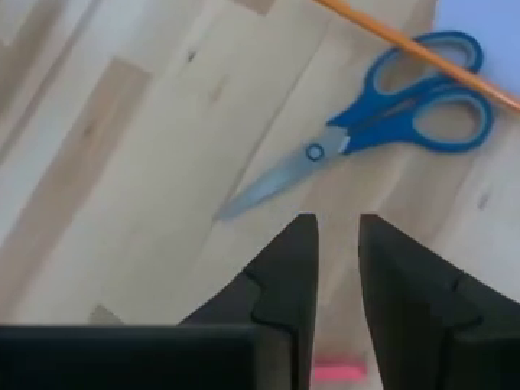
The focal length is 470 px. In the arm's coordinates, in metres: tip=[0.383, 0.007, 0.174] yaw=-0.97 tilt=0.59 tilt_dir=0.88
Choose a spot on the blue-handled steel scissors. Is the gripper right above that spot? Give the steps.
Blue-handled steel scissors: at (397, 124)
Spot straight below the gripper: (366, 241)
Offset right in the image ≈ 0.021 m
Offset up in the image ≈ 0.069 m
Image right, in the arm's axes = (cos(yaw), sin(yaw)) = (cos(-0.97), sin(-0.97)) = (0.565, -0.825)
Image up, in the arm's axes = (-sin(yaw), cos(yaw)) = (0.825, 0.565)
Move = offset right · image right + offset up · image up = 0.021 · (0.565, -0.825) + 0.069 · (0.825, 0.565) = (0.069, 0.022) m
Target = tip + move = (0.383, 0.007) + (0.069, 0.022) = (0.452, 0.029) m
Distance to move = √(0.069² + 0.022²) = 0.072 m
Lined up (within 0.02 m)? 0.072 ≥ 0.02, so no
